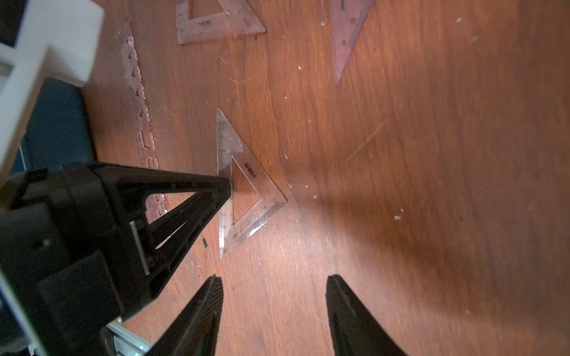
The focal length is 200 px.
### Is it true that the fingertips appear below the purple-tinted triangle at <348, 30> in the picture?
Yes.

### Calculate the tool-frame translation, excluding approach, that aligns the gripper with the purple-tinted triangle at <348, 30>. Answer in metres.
You'd move 0.03 m to the right and 0.10 m up.

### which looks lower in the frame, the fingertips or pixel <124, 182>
In the frame, the fingertips appear lower than pixel <124, 182>.

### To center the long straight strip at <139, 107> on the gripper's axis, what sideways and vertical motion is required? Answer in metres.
To center the long straight strip at <139, 107> on the tool axis, the gripper moves 0.14 m to the left and 0.06 m up.

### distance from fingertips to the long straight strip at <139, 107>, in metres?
My estimate: 0.21 m.

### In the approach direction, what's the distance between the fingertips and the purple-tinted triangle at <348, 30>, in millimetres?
Approx. 59 mm.

